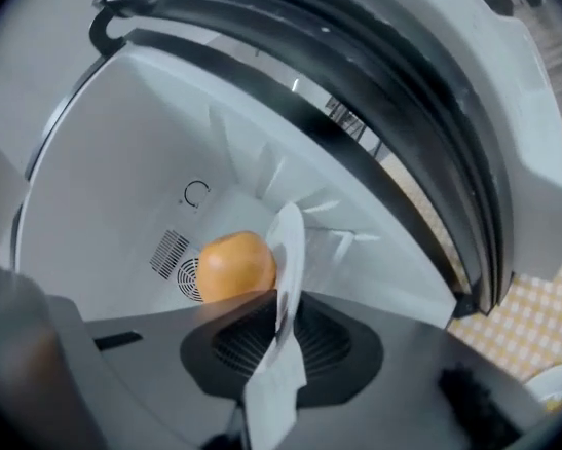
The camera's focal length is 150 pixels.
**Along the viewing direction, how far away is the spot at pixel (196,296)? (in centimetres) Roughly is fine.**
Around 25 centimetres.

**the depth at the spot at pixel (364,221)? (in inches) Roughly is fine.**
Close to 4 inches.

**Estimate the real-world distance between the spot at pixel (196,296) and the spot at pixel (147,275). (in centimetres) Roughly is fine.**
Around 10 centimetres.

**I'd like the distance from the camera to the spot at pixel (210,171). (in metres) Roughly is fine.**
0.25 metres, roughly.

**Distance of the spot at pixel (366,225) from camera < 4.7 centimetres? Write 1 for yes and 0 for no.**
0

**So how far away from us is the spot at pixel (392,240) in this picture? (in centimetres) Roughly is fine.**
Maybe 10 centimetres.

